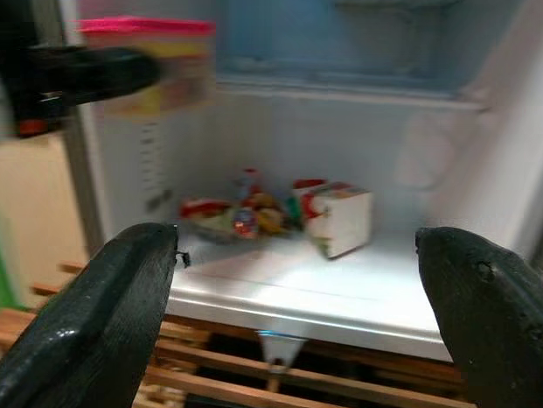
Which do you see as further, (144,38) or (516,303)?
(144,38)

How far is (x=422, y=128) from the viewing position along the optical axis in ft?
1.427

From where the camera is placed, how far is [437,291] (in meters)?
0.090

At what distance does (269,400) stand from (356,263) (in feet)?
0.593

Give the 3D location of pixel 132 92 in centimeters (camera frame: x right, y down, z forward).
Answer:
(-10.1, -8.1, 25.4)

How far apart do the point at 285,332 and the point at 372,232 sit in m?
0.191

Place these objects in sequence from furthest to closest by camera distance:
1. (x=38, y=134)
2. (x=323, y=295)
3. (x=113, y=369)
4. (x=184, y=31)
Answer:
(x=323, y=295) > (x=184, y=31) > (x=38, y=134) > (x=113, y=369)

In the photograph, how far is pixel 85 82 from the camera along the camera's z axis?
0.219 metres

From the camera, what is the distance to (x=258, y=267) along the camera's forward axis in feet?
1.331

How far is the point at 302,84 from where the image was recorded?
1.447 feet

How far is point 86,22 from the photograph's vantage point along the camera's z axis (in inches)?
10.92

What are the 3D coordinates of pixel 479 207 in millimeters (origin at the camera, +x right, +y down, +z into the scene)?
(202, 3, 339)

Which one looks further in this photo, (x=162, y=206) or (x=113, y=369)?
(x=162, y=206)

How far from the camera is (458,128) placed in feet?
1.294

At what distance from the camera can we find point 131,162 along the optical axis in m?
0.372

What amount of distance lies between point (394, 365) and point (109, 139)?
13.96 inches

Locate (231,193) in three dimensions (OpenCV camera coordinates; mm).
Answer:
(-55, -14, 483)

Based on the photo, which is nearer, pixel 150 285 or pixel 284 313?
pixel 150 285

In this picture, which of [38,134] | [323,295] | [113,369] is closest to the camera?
[113,369]

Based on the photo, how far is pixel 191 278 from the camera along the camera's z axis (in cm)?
38.5

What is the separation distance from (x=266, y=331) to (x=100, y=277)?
314 mm

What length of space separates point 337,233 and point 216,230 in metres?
0.144

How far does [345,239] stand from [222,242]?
0.492 ft
